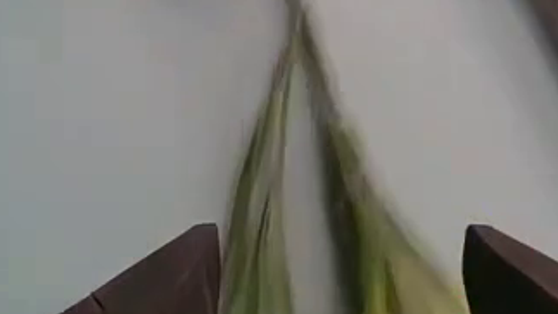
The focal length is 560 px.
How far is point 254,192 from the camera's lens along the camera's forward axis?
7.98 inches

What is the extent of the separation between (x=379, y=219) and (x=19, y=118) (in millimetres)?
134

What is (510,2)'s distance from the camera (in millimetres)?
275

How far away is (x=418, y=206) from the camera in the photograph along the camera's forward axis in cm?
21.5

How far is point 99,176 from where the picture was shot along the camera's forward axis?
19.4 centimetres

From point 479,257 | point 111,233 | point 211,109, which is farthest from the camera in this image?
point 211,109

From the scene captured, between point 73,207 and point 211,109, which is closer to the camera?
point 73,207

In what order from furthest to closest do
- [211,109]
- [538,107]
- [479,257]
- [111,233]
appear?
[538,107] → [211,109] → [111,233] → [479,257]

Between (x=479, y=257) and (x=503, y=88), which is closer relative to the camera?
(x=479, y=257)

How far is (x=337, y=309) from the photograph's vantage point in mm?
189

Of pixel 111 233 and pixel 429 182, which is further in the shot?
pixel 429 182

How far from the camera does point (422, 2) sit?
0.865ft

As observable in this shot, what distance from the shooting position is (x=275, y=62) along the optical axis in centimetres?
23.2

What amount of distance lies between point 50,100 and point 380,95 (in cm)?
13.0

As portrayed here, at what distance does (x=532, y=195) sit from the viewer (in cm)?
22.7

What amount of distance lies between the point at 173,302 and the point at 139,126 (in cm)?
13.9

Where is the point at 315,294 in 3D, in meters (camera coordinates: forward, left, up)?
(0.190, -0.013, -0.047)

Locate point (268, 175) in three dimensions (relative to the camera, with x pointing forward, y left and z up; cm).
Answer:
(20.7, 0.4, -0.7)

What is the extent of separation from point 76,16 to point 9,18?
25 millimetres

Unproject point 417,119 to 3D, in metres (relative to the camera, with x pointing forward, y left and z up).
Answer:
(0.233, -0.058, 0.016)

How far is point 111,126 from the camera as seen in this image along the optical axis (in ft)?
0.669

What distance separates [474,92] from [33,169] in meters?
0.182

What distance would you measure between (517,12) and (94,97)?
20.4 centimetres
